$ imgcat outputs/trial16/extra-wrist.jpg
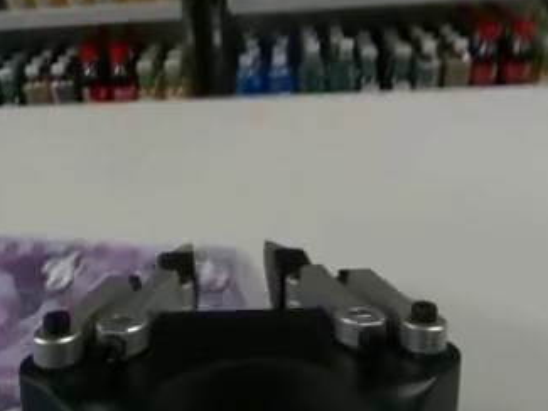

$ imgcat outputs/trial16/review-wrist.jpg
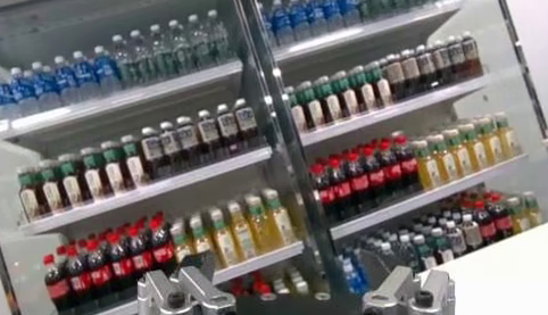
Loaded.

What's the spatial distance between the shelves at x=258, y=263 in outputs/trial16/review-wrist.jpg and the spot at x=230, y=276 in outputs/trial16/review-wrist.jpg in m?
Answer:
roughly 0.107 m
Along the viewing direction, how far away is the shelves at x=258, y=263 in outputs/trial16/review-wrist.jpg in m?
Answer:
roughly 1.287 m
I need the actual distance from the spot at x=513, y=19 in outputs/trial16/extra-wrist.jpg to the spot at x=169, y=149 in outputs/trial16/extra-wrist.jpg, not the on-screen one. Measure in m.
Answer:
roughly 1.287 m
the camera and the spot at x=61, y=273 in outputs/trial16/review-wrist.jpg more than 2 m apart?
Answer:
no
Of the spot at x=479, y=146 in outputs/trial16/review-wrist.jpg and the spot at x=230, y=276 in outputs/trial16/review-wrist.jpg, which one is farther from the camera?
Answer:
the spot at x=479, y=146 in outputs/trial16/review-wrist.jpg
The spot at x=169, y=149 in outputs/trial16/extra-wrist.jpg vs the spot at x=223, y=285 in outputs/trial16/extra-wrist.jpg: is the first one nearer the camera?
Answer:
no
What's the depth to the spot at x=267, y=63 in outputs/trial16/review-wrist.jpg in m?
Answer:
roughly 1.265 m
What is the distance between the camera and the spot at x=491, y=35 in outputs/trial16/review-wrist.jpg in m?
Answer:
roughly 1.508 m
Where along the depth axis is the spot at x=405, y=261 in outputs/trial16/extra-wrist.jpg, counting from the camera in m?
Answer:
roughly 0.336 m
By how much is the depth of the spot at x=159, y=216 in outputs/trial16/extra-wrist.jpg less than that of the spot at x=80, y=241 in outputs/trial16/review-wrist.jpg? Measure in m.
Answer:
0.953 m
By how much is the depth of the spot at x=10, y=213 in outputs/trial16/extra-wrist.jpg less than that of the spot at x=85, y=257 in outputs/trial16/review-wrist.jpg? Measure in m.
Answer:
0.836 m
